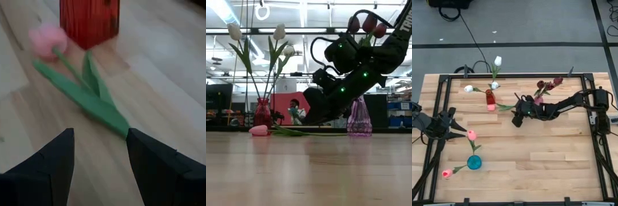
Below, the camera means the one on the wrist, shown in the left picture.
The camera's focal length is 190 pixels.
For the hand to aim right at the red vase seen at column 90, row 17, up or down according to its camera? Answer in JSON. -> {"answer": "up"}
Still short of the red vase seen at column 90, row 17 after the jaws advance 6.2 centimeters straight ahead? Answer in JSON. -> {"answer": true}
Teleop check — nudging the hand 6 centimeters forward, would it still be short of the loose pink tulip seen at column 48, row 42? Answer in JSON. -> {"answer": true}
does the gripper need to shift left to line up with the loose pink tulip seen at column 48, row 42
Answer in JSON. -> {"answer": true}
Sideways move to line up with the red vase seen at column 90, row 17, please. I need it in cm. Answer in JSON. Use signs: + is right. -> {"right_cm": -0.6}
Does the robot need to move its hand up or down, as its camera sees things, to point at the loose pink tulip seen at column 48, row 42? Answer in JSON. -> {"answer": "up"}
